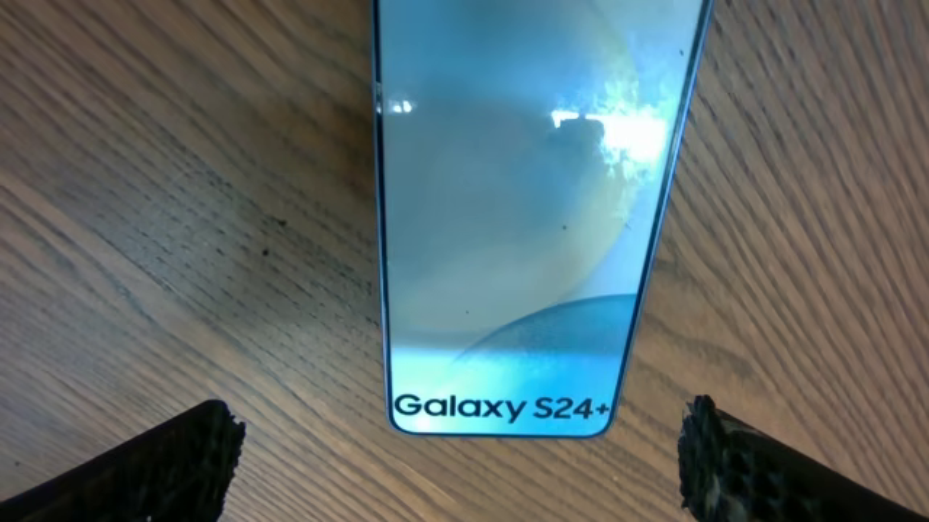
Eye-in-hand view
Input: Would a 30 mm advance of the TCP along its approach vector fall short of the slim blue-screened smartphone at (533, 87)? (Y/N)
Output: Y.
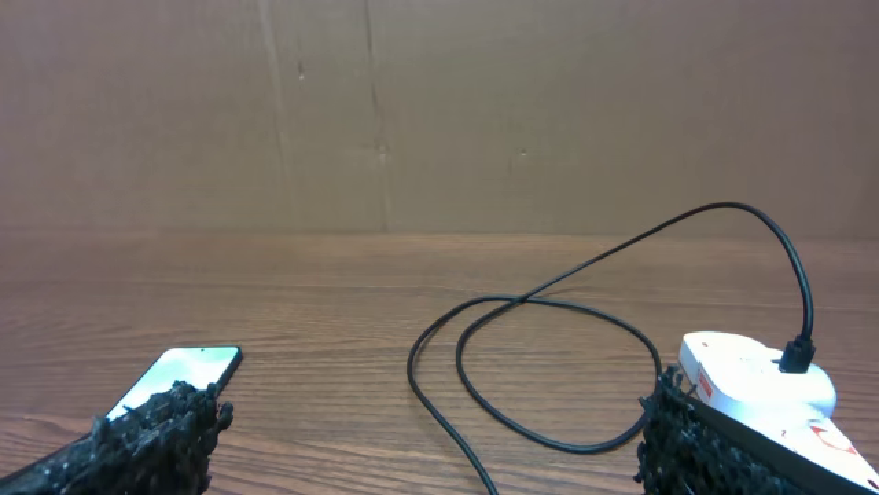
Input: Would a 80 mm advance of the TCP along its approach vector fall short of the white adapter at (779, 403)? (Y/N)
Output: Y.
